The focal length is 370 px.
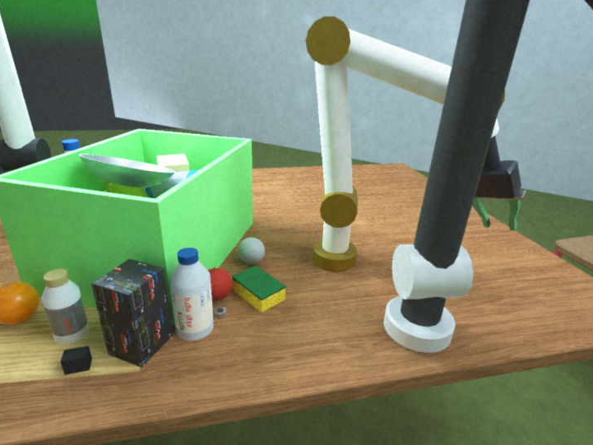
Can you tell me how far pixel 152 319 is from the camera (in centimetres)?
53.1

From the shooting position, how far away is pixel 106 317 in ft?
1.674

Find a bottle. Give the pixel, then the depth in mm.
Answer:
(64, 308), 538 mm

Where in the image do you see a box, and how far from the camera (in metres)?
(173, 162), 0.830 metres

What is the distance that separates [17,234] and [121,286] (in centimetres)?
26.7

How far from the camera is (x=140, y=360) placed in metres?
0.523

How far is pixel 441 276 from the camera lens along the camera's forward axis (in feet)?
1.763

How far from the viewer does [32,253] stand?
24.26 inches

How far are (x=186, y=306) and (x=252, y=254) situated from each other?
0.223 meters

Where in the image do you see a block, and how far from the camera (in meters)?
(76,360), 0.507 meters

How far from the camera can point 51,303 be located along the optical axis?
529 millimetres

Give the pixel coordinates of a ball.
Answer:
[251, 251]

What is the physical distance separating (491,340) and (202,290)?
47.1 centimetres

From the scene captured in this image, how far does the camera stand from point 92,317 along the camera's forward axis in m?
0.617

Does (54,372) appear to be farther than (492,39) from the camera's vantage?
Yes

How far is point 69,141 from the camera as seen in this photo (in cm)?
75.4

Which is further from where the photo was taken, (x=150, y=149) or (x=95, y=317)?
(x=150, y=149)

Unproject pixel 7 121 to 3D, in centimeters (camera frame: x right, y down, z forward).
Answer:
(-62.5, -21.9, 78.3)

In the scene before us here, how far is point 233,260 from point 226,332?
22.1cm

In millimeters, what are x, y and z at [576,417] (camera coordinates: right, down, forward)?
(919, 641, 1256)
